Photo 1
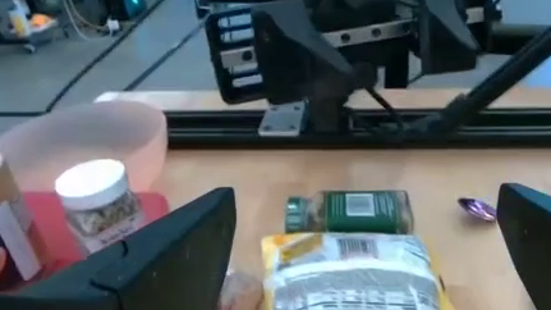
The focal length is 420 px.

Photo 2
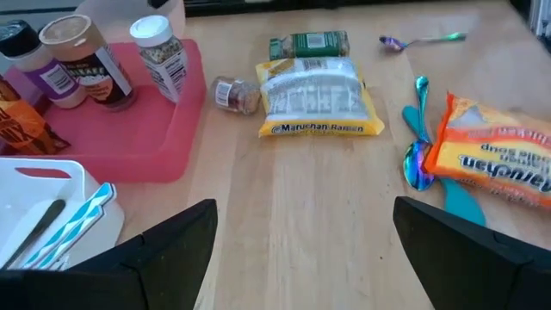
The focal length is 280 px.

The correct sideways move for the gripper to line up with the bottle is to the left.
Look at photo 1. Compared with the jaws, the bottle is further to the right in the image.
